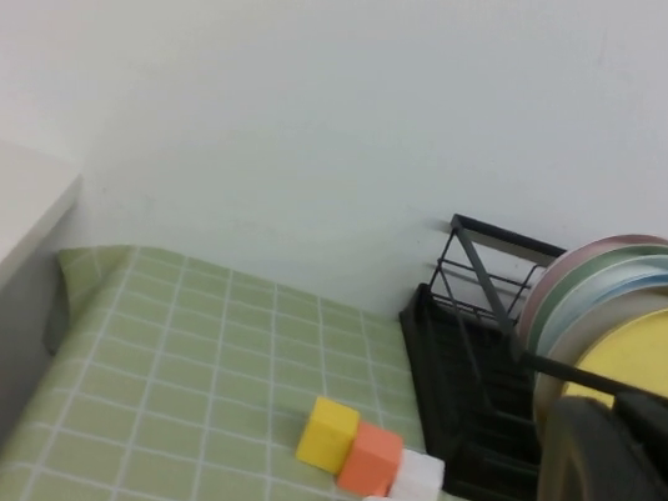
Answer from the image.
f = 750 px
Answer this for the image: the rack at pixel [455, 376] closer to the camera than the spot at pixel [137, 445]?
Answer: No.
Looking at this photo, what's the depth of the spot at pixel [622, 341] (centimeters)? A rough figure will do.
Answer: Roughly 60 cm from the viewpoint.
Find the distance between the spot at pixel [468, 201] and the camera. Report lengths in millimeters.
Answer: It's 801 mm away.
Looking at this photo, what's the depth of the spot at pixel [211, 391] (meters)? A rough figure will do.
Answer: 0.59 m, roughly.
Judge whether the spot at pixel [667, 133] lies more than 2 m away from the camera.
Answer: No.
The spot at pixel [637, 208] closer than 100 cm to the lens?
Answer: Yes.
